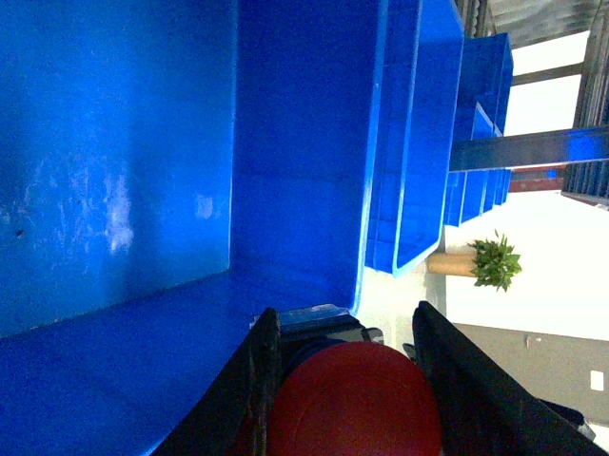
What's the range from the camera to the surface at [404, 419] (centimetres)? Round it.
7 cm.
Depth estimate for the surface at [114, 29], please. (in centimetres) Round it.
The depth is 30 cm.
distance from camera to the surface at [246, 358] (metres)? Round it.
Estimated at 0.08 m.
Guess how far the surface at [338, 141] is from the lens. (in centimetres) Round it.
Its depth is about 36 cm.
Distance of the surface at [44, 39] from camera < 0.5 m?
yes
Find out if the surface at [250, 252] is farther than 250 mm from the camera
yes
